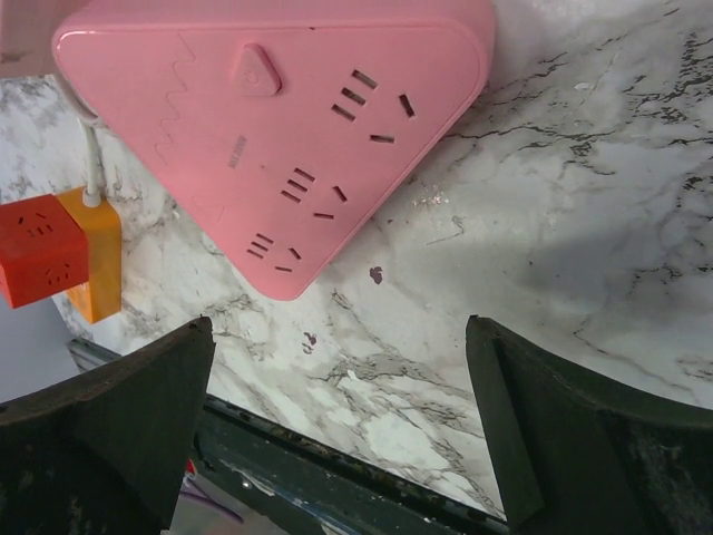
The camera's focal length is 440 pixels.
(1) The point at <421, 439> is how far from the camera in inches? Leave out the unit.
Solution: 9.5
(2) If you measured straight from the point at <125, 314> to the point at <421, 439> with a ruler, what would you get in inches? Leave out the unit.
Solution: 14.7
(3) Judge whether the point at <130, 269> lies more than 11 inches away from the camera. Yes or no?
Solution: yes
